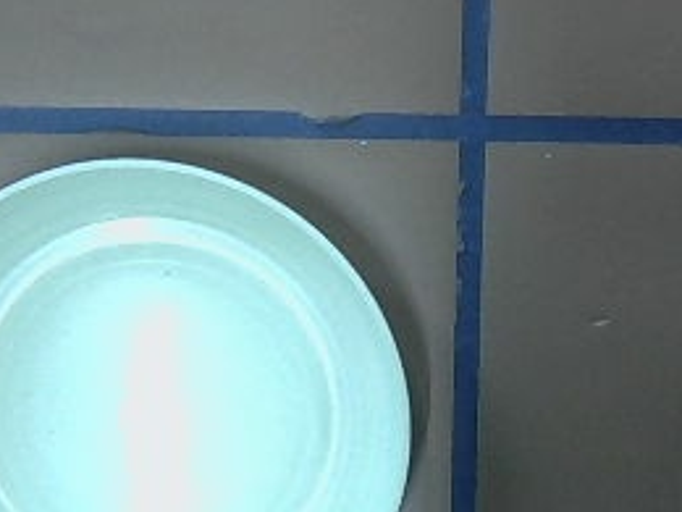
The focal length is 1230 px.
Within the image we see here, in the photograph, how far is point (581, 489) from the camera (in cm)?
47.4

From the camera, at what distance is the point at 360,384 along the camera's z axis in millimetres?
459

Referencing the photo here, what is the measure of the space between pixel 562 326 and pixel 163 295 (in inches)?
5.96

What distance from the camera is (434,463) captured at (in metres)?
0.476

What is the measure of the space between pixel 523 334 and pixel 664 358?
0.183ft

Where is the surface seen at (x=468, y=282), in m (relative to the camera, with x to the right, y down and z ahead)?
(0.048, 0.010, 0.466)

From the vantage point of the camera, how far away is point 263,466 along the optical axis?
1.548 ft

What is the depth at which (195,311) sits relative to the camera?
0.466 metres

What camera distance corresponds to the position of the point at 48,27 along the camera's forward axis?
46.2 cm

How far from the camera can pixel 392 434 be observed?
45.6cm

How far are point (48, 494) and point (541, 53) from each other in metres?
0.251

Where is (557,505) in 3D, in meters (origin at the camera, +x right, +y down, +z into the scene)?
(0.085, 0.098, 0.475)

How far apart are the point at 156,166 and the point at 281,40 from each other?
66 millimetres

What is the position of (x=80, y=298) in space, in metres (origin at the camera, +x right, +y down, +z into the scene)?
(-0.097, 0.016, 0.467)

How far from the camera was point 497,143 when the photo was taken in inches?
18.03

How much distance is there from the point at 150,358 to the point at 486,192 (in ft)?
0.463

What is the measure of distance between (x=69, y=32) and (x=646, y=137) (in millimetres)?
215

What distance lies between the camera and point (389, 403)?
454 mm
